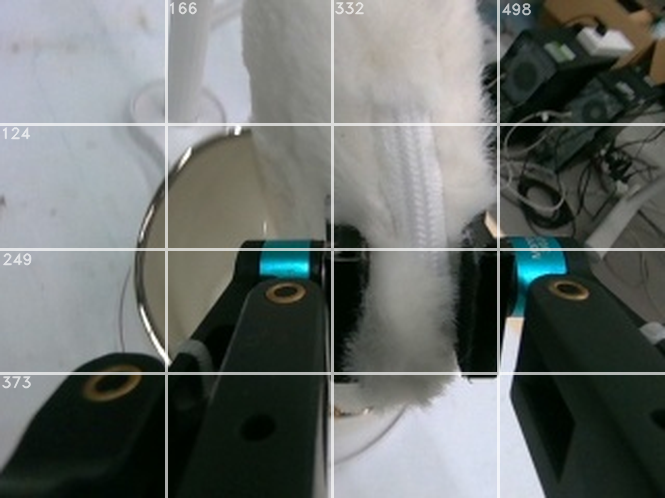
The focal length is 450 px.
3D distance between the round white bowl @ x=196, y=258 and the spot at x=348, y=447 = 0.117 m.
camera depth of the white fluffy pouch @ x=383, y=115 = 0.096 m.
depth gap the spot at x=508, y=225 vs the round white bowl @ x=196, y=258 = 1.184 m.
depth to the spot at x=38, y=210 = 0.246 m.
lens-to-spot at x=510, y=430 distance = 0.270 m.
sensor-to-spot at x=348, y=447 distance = 0.223 m.
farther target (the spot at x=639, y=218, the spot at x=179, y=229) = The spot at x=639, y=218.
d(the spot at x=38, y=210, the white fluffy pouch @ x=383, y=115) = 0.223 m.
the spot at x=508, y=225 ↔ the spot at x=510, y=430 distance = 1.213 m.
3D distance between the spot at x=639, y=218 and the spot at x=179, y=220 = 1.884 m.
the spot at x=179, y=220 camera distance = 0.191 m.
